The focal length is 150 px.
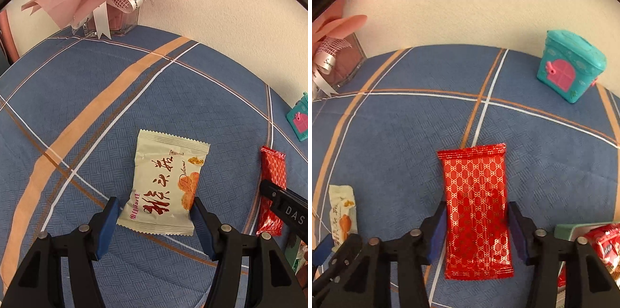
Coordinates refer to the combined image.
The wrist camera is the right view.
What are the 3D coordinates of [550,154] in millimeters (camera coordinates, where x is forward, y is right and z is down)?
(129, 84, -1)

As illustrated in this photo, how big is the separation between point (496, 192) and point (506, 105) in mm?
99

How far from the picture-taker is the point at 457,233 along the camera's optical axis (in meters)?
0.103

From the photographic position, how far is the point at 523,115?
148 millimetres

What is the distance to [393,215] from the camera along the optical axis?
12.1 cm

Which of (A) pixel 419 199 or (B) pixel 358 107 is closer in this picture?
(A) pixel 419 199

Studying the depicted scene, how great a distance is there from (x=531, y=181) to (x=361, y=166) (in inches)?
7.43

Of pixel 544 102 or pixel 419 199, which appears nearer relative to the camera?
pixel 419 199

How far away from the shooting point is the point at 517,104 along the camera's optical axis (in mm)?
155

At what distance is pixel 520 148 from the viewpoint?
134mm

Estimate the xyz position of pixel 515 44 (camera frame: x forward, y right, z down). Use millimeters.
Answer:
(201, 85, -205)

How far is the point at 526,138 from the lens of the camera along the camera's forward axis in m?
0.137

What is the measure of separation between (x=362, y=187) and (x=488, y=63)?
238mm

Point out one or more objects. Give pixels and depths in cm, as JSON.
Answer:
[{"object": "red patterned packet", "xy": [477, 208], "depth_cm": 10.8}, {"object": "green tray", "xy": [566, 228], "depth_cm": 8.3}, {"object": "teal toy house box", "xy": [568, 68], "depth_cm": 12.0}]

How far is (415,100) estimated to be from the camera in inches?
6.75

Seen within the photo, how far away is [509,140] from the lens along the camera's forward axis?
13.8cm

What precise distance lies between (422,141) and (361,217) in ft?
0.372

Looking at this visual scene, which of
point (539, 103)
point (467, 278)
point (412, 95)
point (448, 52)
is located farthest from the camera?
point (448, 52)
